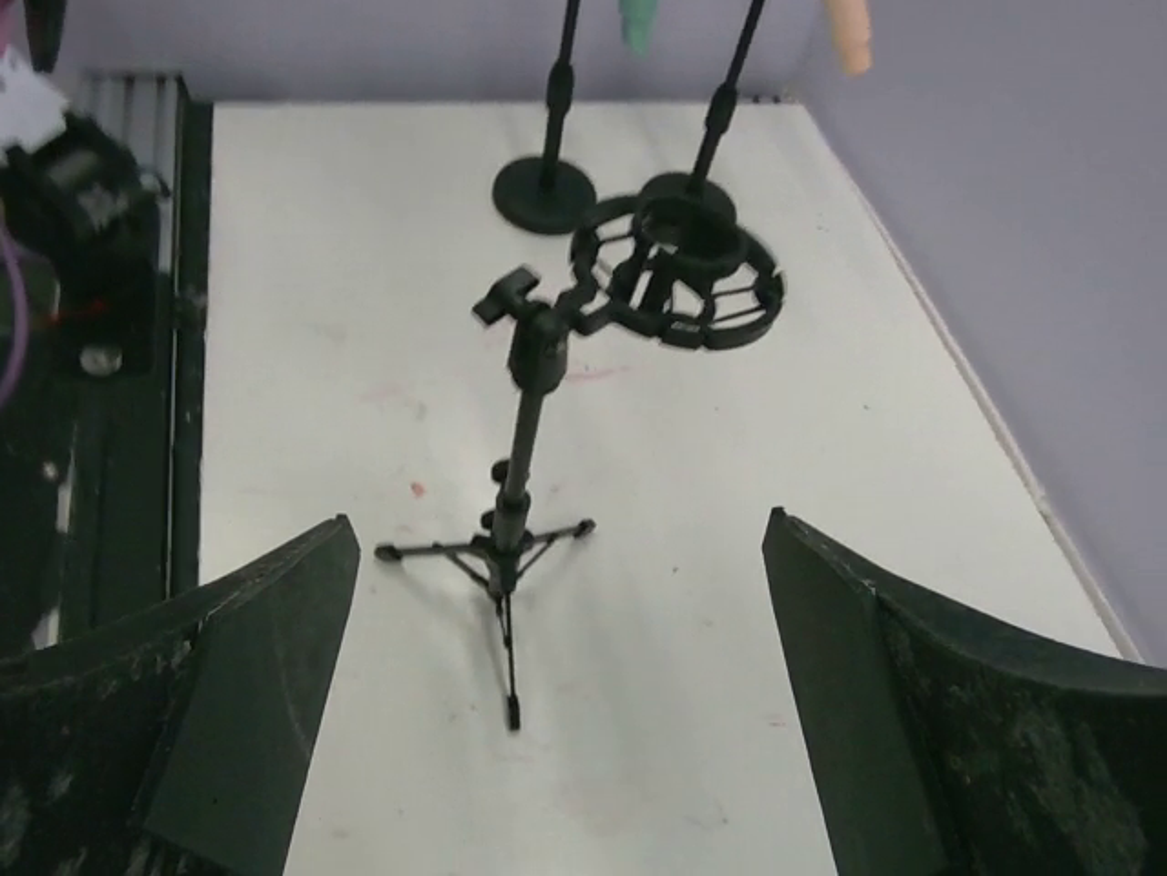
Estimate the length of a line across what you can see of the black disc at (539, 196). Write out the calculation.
Actual span ≈ 10.7 cm
Endpoints: (493, 196), (595, 196)
Apparent span = 595 - 493 = 102 px
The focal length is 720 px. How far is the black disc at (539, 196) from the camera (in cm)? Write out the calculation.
Depth = focal length · actual span / apparent span = 720 · 10.7 / 102 = 75.5 cm
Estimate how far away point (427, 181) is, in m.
0.74
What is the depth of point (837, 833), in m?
0.11
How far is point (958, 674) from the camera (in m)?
0.07
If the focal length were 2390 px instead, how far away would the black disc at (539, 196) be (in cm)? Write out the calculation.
Depth = focal length · actual span / apparent span = 2390 · 10.7 / 102 = 250.7 cm
